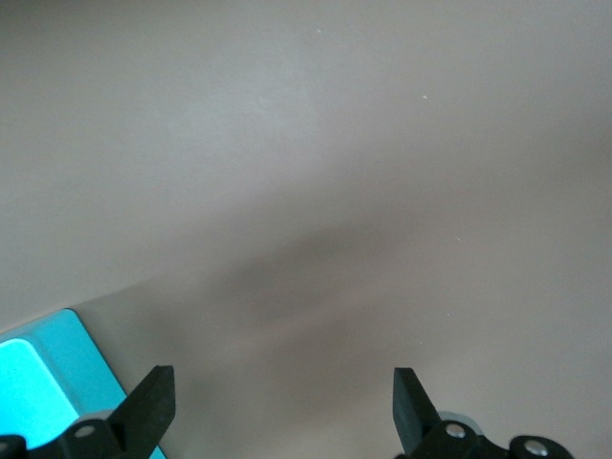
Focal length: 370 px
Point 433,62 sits 0.472 meters from the camera.
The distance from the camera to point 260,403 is 0.545 meters.
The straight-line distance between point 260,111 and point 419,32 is 0.223 meters.
